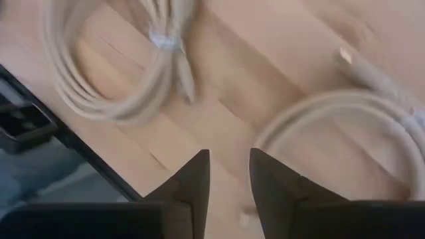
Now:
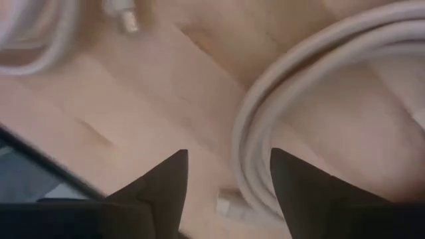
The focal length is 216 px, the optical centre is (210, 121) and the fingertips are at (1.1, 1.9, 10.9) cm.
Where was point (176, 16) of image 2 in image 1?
[215, 93]
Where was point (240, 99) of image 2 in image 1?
[254, 140]
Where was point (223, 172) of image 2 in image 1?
[244, 193]
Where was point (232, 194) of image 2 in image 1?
[252, 210]
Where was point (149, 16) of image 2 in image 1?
[201, 94]
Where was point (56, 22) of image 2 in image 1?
[149, 99]
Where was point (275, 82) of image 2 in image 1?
[273, 130]
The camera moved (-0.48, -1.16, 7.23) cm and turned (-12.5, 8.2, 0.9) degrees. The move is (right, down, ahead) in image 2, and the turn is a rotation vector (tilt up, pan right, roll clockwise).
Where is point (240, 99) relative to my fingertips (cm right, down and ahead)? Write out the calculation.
Same point in image 1: (254, 140)
Lens distortion: small
Corrected for the turn = (254, 140) rotated by (12.5, -8.2, -0.9) degrees = (222, 92)
Parallax in x = 222 - 240 = -18 px
Pixels from centre = 222 - 210 = 12 px
Depth = (focal length × move right - pixels from centre × move ahead) / parallax = (216 × (-0.48) - 12 × 7.23) / (-18) = (-103.68 - 86.76) / (-18) = -190.44 / (-18) = 10.6 cm
Right of the camera = (x - centre x) × depth / focal length = (240 - 210) × 10.6 / 216 = 1.5 cm
Down from the camera = (y - centre y) × depth / focal length = (99 - 121) × 10.6 / 216 = -1.1 cm
From the fingertips = (right, down, depth) - fingertips = (1.5, -1.1, 10.6) - (1.1, 1.9, 10.9) = (0.4, -3.0, -0.3) cm
Would closing now pinch that exact spot? no
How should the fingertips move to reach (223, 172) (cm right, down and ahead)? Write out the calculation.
Same point in image 1: (244, 193)
Lens distortion: small
Corrected for the turn = (244, 193) rotated by (12.5, -8.2, -0.9) degrees = (213, 143)
Parallax in y = 143 - 172 = -29 px
Pixels from centre = 143 - 121 = 22 px
Depth = (focal length × move down - pixels from centre × move ahead) / parallax = (216 × (-1.16) - 22 × 7.23) / (-29) = (-250.56 - 159.06) / (-29) = -409.62 / (-29) = 14.1 cm
Right of the camera = (x - centre x) × depth / focal length = (223 - 210) × 14.1 / 216 = 0.8 cm
Down from the camera = (y - centre y) × depth / focal length = (172 - 121) × 14.1 / 216 = 3.3 cm
From the fingertips = (right, down, depth) - fingertips = (0.8, 3.3, 14.1) - (1.1, 1.9, 10.9) = (-0.3, 1.4, 3.2) cm
Would closing now pinch that exact spot? no
